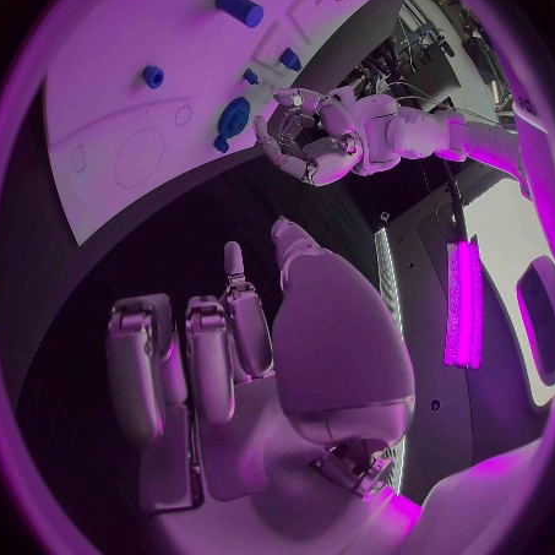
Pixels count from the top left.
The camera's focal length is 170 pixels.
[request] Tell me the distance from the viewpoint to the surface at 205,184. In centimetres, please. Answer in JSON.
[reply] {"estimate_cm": 33.3}
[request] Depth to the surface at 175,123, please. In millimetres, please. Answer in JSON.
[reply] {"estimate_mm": 137}
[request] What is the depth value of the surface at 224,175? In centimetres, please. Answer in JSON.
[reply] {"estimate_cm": 38.0}
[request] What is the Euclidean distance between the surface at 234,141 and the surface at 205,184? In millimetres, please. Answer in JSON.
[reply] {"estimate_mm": 104}
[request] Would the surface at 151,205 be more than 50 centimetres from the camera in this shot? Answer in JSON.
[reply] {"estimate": false}
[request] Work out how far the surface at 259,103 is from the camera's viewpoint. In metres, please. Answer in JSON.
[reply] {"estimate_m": 0.237}
